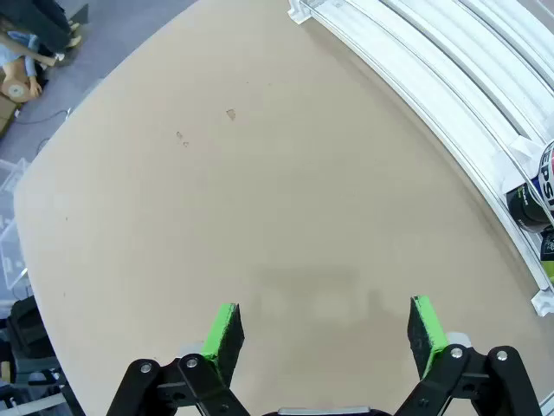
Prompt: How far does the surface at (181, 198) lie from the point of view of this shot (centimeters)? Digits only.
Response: 29.0

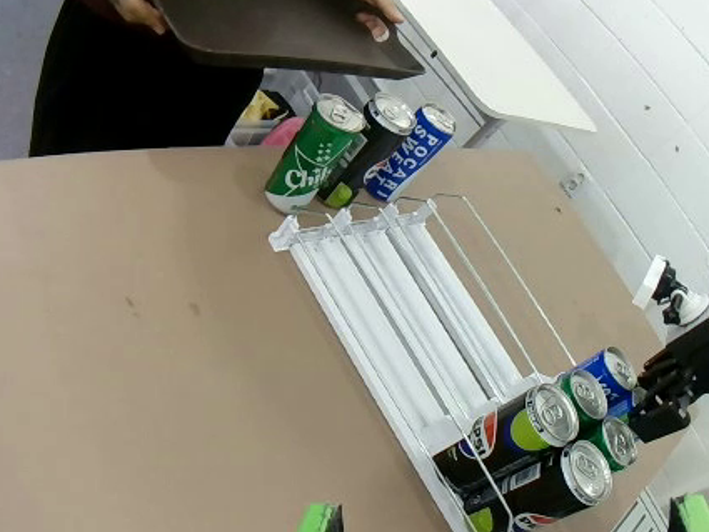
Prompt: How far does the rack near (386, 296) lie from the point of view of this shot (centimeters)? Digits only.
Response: 64.3

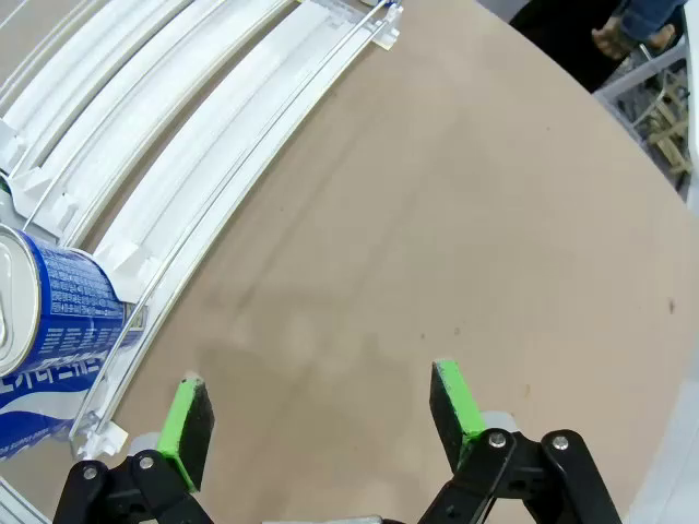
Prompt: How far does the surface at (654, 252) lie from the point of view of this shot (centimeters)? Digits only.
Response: 33.9

